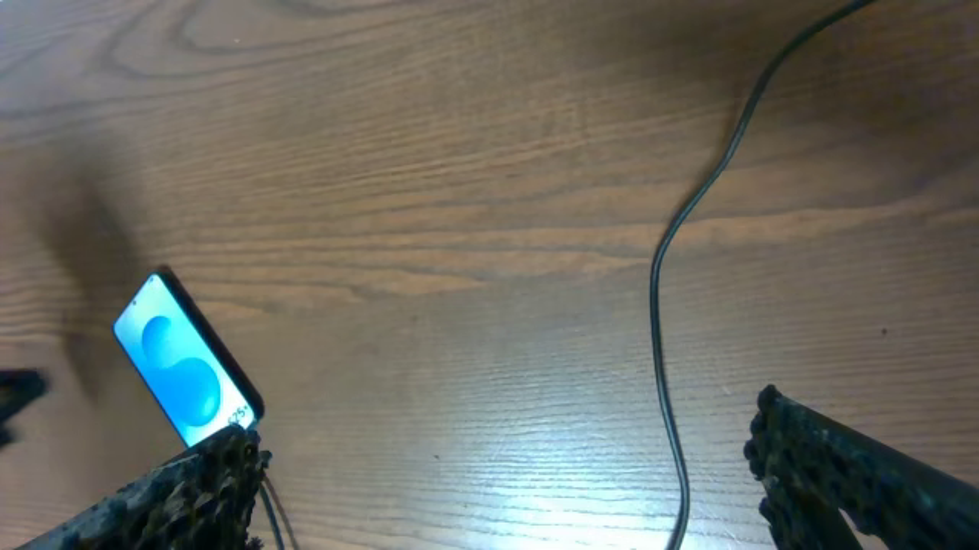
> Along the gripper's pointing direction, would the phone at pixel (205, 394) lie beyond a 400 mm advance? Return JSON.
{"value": false}
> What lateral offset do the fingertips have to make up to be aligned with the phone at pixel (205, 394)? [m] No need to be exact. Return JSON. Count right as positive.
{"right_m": -0.22}
